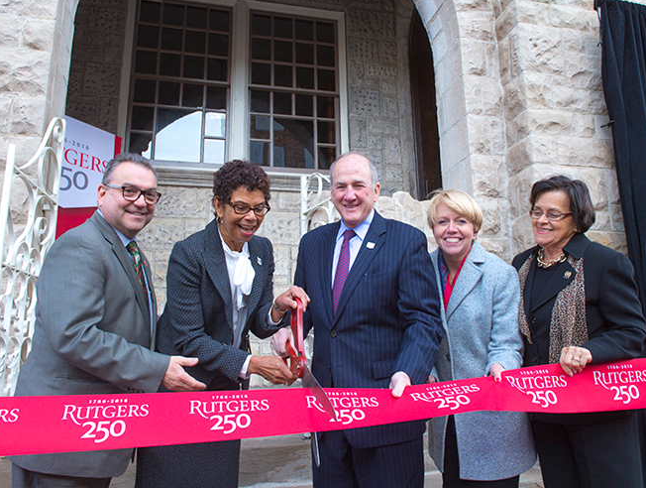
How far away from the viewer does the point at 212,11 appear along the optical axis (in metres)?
6.71

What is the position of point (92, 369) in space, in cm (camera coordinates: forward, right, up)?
(156, -84, -46)

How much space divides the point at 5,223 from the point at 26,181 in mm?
373

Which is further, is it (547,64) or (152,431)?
(547,64)

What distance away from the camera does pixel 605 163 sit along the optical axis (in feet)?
12.7

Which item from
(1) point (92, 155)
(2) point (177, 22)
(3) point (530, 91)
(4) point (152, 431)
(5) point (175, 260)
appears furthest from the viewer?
(2) point (177, 22)

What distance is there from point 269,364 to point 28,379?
0.92 meters

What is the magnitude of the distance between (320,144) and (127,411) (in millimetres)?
5674

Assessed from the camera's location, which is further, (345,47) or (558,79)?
(345,47)

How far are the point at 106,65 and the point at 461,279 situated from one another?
6.14 m

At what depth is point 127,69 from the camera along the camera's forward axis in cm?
616

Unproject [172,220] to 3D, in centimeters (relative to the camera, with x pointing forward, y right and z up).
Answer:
(564, -198, 31)

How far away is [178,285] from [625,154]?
380 centimetres

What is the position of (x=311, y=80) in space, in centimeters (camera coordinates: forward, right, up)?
(693, -18, 263)

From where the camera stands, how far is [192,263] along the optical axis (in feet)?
6.04

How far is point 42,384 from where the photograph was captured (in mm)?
1609

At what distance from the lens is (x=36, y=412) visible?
4.95 ft

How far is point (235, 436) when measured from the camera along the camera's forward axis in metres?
1.59

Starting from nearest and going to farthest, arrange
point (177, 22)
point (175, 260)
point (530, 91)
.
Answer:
point (175, 260), point (530, 91), point (177, 22)

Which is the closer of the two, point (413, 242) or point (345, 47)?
point (413, 242)

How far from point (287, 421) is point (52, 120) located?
114 inches

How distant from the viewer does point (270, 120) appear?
21.9ft

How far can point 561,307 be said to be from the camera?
2024 mm
